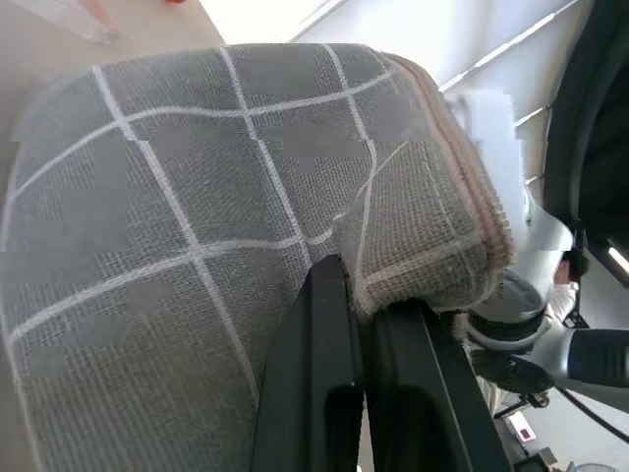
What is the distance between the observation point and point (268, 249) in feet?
0.329

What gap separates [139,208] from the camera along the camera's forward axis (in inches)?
3.52

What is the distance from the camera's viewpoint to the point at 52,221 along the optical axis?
9.2 centimetres

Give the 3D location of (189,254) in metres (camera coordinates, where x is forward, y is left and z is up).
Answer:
(0.085, 0.028, -0.003)

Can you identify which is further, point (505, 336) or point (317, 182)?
point (505, 336)

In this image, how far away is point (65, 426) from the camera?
71 mm

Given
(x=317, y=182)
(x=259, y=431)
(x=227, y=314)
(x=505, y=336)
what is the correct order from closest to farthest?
(x=259, y=431) → (x=227, y=314) → (x=317, y=182) → (x=505, y=336)

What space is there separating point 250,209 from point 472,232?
0.059 meters

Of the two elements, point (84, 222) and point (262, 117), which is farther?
point (262, 117)

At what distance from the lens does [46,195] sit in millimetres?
97

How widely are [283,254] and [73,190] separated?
0.055 m

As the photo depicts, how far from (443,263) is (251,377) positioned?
1.80 inches

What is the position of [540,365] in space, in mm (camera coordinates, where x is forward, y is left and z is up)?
(306, -179, -100)

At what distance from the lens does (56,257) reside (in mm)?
86

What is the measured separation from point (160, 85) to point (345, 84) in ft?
0.197

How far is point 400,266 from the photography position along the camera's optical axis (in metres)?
0.067

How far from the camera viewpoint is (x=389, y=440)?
0.062 m

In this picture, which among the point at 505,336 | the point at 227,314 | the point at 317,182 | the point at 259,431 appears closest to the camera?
the point at 259,431

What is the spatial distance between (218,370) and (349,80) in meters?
0.105

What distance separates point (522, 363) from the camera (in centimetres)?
30.5

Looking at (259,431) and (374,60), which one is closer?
(259,431)

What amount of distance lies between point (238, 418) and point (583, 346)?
0.324 m

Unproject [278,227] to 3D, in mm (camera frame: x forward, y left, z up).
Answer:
(107, 10, 3)
